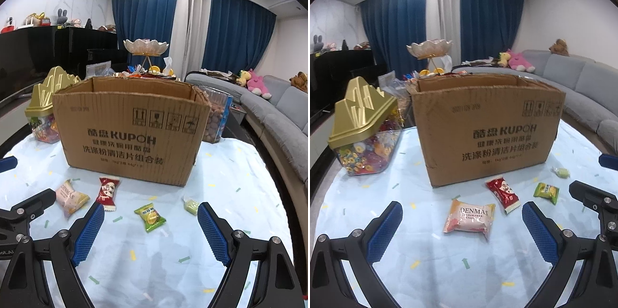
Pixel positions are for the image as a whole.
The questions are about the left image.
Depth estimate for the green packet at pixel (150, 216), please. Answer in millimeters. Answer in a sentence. The green packet at pixel (150, 216) is at a depth of 186 millimeters.
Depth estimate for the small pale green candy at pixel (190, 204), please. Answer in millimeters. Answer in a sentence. The small pale green candy at pixel (190, 204) is at a depth of 213 millimeters.
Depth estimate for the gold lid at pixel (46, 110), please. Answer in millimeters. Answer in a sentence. The gold lid at pixel (46, 110) is at a depth of 264 millimeters.
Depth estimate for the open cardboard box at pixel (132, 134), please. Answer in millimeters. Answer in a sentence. The open cardboard box at pixel (132, 134) is at a depth of 196 millimeters.
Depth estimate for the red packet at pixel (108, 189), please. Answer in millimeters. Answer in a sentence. The red packet at pixel (108, 189) is at a depth of 213 millimeters.
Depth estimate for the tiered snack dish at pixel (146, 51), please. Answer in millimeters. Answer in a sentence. The tiered snack dish at pixel (146, 51) is at a depth of 484 millimeters.
